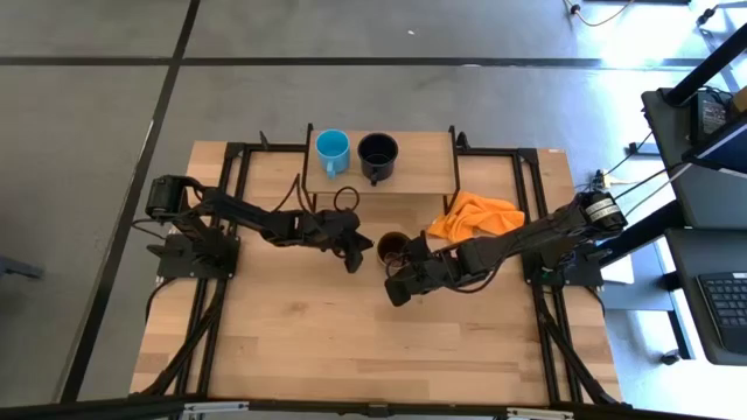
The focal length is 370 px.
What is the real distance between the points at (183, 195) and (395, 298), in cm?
47.5
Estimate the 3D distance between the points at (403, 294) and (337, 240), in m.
0.21
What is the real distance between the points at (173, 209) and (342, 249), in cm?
39.2
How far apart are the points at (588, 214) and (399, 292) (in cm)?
39.8
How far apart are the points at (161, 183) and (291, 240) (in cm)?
27.9
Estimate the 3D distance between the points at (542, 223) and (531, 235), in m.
0.03
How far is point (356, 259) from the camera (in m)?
0.87
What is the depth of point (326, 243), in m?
0.90
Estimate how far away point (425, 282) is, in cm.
69.7
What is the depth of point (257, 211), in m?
0.79
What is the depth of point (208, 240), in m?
0.89
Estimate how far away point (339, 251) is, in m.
0.94
